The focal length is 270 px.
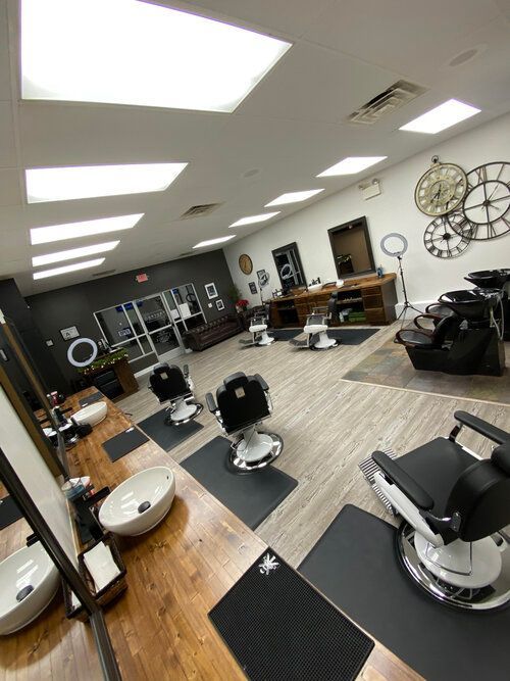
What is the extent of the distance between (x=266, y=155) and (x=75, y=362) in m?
6.77

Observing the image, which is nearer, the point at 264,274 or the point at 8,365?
the point at 8,365

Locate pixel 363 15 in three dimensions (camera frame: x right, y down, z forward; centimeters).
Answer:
(53, -157, 130)

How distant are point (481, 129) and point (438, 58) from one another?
330 centimetres

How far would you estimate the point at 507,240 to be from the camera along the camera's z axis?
4.29 metres

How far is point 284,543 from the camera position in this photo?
2020mm

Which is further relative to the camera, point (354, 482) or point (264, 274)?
point (264, 274)

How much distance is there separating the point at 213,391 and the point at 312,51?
469 centimetres

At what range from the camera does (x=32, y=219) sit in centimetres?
248

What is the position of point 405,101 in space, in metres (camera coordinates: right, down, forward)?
(1.37, -2.17, 2.45)

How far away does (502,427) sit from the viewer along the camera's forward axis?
242 cm

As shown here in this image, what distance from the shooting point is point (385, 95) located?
222cm

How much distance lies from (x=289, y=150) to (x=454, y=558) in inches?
138

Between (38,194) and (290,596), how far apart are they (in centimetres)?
307

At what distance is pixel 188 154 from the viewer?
7.18 feet

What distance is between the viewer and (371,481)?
7.54 ft

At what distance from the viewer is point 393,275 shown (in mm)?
5746

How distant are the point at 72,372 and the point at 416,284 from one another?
27.6ft

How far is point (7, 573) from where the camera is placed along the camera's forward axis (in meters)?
1.12

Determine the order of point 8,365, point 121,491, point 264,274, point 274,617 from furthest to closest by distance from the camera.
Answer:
point 264,274
point 8,365
point 121,491
point 274,617

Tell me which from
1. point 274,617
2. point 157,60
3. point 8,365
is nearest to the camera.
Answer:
point 274,617

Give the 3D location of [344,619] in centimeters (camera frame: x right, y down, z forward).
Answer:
(31, 96, 93)

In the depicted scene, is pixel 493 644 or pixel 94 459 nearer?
pixel 493 644
